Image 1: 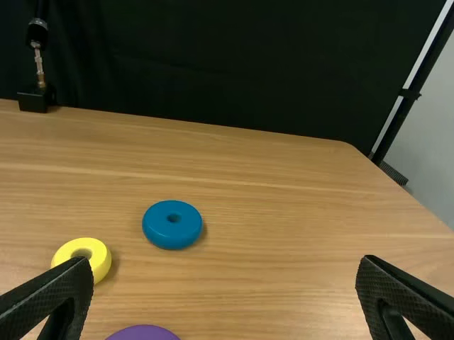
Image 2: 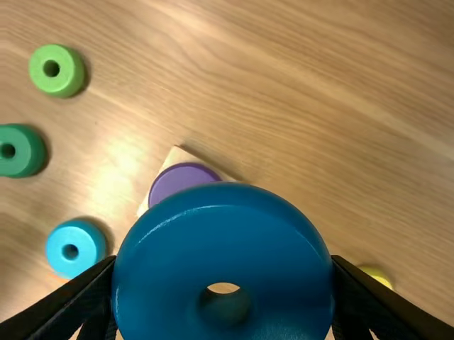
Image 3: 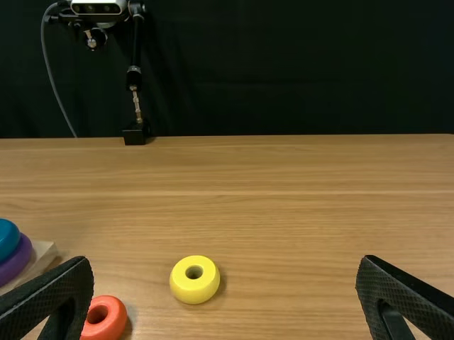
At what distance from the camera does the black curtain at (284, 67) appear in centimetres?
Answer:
65.7
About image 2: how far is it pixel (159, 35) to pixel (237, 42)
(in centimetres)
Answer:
8.1
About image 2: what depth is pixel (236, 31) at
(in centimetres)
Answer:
28.2
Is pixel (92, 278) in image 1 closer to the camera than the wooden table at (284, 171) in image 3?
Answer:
Yes
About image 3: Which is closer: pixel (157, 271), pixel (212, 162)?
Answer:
pixel (157, 271)
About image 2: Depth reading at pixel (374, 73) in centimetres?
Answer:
28.0
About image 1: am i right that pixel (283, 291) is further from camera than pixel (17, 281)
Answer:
Yes
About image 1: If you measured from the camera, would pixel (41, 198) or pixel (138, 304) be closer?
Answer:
pixel (138, 304)
